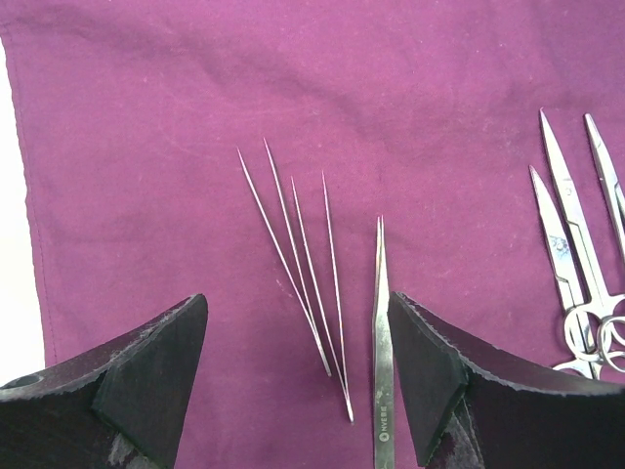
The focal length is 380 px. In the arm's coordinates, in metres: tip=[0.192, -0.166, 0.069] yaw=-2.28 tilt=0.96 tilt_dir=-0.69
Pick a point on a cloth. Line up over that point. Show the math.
Cloth: pixel (411, 100)
Going straight down, the gripper lands at: (303, 296)
Error right in the picture ≈ 0.059 m
Error up in the picture ≈ 0.109 m
Picture right, in the arm's axes = (cos(yaw), sin(yaw)) = (cos(-2.28), sin(-2.28)) = (-0.651, -0.759)
Picture up, in the arm's axes = (-sin(yaw), cos(yaw)) = (0.759, -0.651)
Move = error right · picture right + error up · picture up = 0.059 · (-0.651, -0.759) + 0.109 · (0.759, -0.651) = (0.044, -0.116) m
New position = tip + move = (0.192, -0.166) + (0.044, -0.116) = (0.236, -0.282) m
Distance to move = √(0.044² + (-0.116)²) = 0.124 m
Lined up before moving (within 0.02 m)? 0.124 ≥ 0.02, so no
